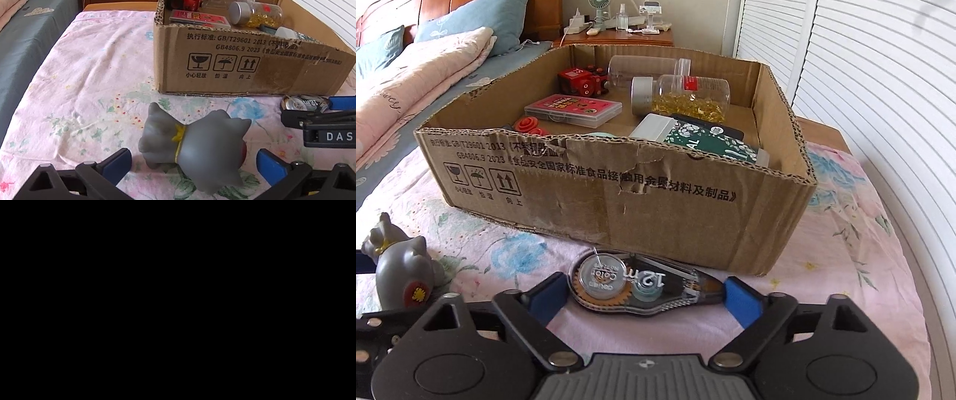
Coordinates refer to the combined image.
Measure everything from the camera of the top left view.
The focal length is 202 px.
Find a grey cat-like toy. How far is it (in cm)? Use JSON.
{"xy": [196, 143], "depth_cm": 12.4}
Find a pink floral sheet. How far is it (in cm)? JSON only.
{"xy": [93, 73], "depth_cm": 21.2}
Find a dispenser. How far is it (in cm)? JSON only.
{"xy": [301, 103], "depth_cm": 21.2}
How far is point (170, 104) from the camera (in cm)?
19.3
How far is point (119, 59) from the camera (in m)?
0.236
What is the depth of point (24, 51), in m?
0.363
